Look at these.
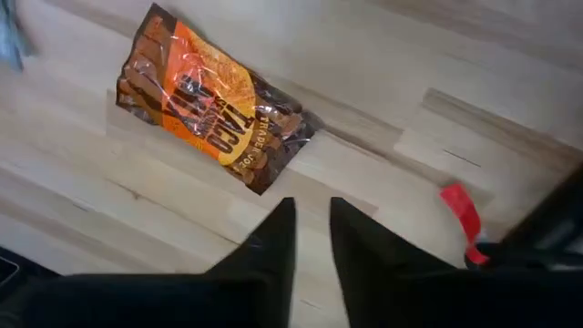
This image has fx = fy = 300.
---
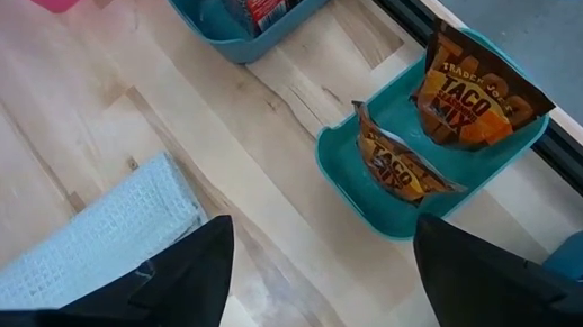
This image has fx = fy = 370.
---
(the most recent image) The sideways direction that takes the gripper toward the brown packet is right.
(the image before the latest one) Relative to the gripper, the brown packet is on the left.
